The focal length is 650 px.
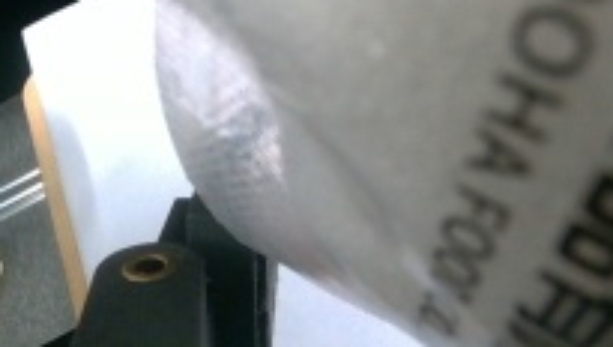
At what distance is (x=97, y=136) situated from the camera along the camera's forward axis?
12.15 inches

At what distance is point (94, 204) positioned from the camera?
0.285m

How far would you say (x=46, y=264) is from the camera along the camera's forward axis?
3.762 feet

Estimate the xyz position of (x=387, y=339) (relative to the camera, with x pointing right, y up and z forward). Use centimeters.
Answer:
(2.6, -5.4, 21.5)

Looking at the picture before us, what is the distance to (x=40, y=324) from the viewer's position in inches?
42.45

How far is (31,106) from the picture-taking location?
1.103 ft

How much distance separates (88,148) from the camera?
306mm

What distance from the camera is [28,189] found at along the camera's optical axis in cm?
125.0

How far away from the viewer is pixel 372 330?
21.8 cm

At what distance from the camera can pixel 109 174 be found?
292 millimetres

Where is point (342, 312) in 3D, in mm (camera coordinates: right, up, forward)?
(12, -47, 225)

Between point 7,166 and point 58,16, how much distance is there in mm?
1041

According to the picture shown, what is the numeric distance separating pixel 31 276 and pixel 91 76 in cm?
90.8

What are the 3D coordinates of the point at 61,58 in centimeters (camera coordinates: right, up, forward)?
(-13.4, 6.3, 35.1)
